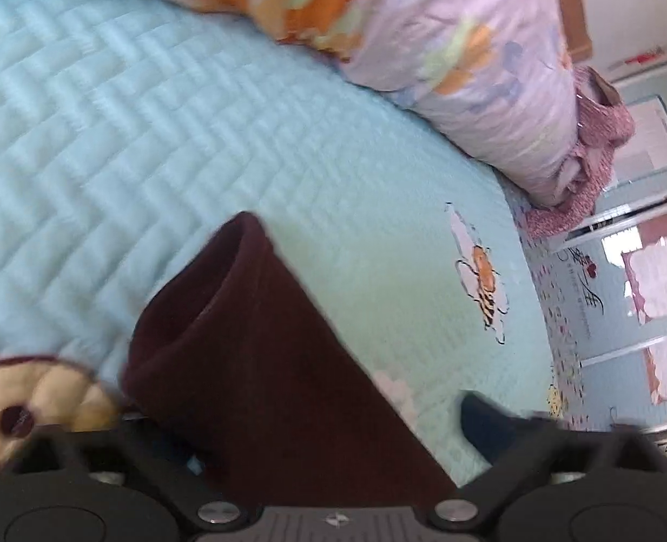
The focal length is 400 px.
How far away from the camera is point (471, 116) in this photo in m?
0.415

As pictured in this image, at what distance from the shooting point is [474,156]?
22.63 inches

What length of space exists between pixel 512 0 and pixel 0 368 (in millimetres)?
408

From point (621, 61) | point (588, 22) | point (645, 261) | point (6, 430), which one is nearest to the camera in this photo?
point (6, 430)

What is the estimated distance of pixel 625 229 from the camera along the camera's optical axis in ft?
5.812

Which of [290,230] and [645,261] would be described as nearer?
[290,230]

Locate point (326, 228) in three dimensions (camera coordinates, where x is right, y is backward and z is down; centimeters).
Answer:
(-0.4, -22.7, -2.4)

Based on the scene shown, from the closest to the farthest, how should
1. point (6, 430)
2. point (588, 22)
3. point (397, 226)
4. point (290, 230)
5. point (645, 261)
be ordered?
point (6, 430) → point (290, 230) → point (397, 226) → point (588, 22) → point (645, 261)

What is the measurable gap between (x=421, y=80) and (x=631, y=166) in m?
2.125

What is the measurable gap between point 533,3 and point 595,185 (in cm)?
80.3

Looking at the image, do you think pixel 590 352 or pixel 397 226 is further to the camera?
pixel 590 352

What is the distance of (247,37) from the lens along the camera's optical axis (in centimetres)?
22.0

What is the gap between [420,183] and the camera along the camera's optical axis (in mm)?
373

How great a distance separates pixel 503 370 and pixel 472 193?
0.816 ft

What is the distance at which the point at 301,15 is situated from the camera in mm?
211

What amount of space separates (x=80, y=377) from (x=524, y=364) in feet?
1.794

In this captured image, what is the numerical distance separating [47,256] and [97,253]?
1.8cm

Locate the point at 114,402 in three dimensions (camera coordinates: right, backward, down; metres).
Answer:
(-0.067, -0.106, 0.039)

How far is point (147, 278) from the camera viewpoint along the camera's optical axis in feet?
0.423

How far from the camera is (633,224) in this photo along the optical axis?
174.2 cm

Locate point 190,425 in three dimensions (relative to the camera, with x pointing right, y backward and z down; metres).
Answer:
(-0.041, -0.103, 0.043)

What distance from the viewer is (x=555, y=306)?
1.043m

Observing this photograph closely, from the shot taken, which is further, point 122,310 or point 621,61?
point 621,61
